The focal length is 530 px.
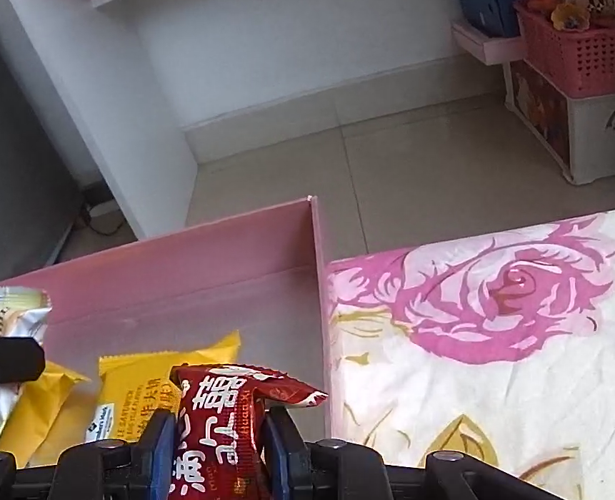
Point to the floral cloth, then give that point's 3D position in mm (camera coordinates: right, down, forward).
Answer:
(542, 342), at (109, 40, 226)

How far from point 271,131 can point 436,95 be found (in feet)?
1.197

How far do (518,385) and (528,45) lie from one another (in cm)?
75.5

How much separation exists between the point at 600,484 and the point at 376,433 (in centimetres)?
9.7

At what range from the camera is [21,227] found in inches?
33.25

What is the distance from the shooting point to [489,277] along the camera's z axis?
264mm

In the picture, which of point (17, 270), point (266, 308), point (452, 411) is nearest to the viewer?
point (452, 411)

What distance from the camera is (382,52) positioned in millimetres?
1041

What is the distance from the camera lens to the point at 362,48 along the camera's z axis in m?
1.035

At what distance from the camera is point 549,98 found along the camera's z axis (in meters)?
0.798

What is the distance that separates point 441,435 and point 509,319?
0.069 metres

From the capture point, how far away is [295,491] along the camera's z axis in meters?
0.090

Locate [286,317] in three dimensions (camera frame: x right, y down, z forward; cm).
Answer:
(-1.1, 3.5, 27.7)

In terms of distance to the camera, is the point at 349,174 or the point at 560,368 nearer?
the point at 560,368

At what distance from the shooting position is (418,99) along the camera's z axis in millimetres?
1096

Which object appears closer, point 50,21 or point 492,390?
point 492,390

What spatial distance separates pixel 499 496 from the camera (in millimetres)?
77

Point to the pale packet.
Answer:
[6, 320]

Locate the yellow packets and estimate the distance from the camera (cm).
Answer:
[142, 392], 20.1 cm

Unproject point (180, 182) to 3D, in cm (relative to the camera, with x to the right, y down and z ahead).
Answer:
(-24.5, -13.3, 101.5)

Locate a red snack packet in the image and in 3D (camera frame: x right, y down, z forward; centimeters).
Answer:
[228,442], at (-1.7, 4.4, 11.5)
